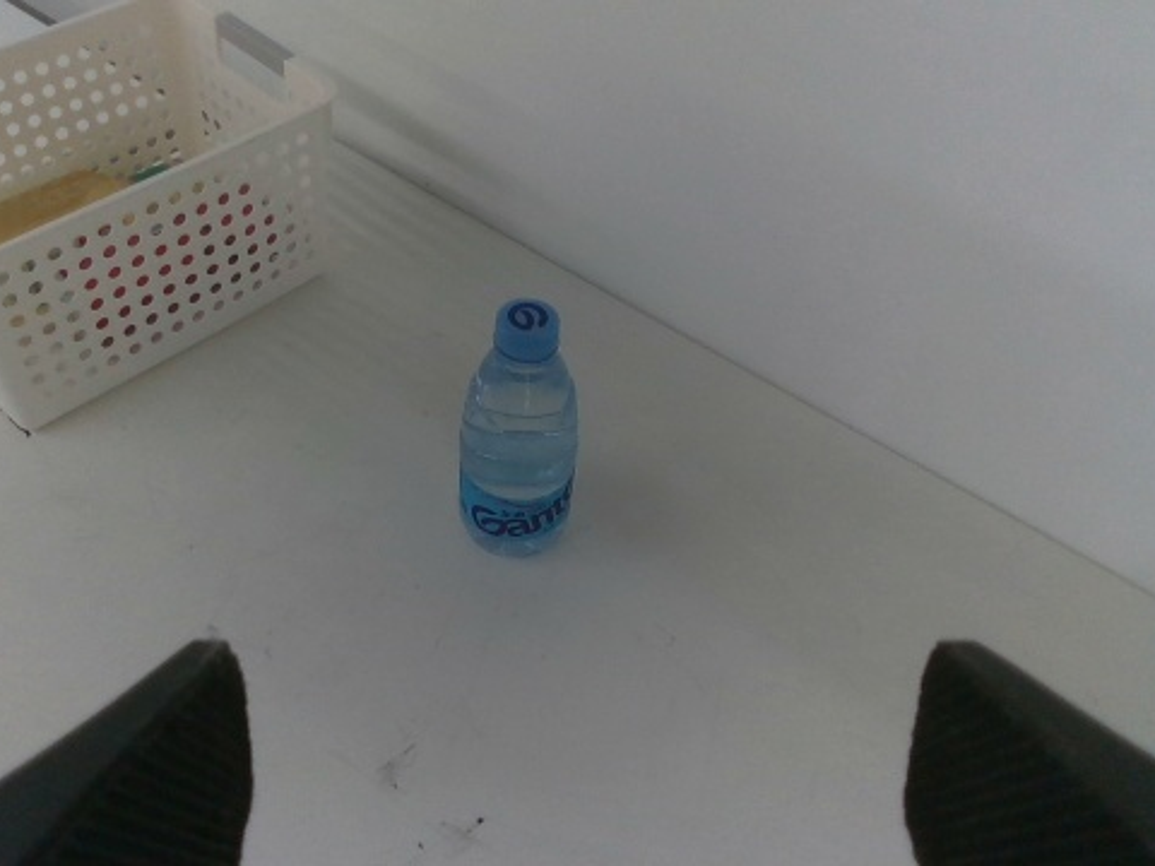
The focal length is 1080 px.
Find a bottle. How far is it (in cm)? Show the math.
Pixel: (518, 405)
Edges: (463, 426), (576, 426)
Span in pixels = 576 - 463 = 113 px
Actual span ≈ 5.9 cm
Depth = focal length · actual span / span in pixels = 1080 · 5.9 / 113 = 56.4 cm
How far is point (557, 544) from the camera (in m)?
0.634
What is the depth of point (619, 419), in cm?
70.6
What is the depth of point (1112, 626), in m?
0.624
